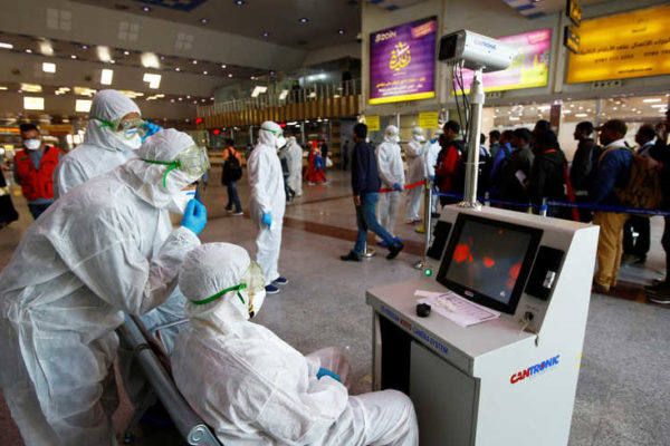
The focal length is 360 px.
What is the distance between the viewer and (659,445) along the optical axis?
1.73 m

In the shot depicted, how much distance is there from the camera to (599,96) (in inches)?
263

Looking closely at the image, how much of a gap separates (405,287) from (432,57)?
835 centimetres

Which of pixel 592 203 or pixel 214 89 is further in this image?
pixel 214 89

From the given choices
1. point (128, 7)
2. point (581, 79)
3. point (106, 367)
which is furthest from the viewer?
point (128, 7)

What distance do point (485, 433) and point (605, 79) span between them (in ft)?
24.9

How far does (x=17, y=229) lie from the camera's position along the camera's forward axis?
6.75 meters

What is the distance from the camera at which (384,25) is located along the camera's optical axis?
953cm

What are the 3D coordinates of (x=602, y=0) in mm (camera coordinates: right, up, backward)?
(4702, 3917, -6328)

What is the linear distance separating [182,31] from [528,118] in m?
13.1

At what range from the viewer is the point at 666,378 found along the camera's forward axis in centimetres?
222

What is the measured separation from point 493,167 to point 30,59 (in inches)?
702

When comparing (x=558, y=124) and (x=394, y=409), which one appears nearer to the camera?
(x=394, y=409)

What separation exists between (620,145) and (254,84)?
785 inches

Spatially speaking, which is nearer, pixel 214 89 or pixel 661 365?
pixel 661 365

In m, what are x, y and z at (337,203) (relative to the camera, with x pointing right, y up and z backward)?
(0.07, 0.47, -8.64)

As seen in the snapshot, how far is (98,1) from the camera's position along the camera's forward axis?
11.5m

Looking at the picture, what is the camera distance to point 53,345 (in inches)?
53.6

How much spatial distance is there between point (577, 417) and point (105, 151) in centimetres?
333

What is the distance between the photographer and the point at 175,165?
157 cm

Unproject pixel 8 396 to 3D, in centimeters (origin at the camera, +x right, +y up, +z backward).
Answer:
(-130, -69, -143)

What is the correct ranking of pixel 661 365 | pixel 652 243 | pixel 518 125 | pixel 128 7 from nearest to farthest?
pixel 661 365, pixel 652 243, pixel 518 125, pixel 128 7

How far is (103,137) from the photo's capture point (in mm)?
2471
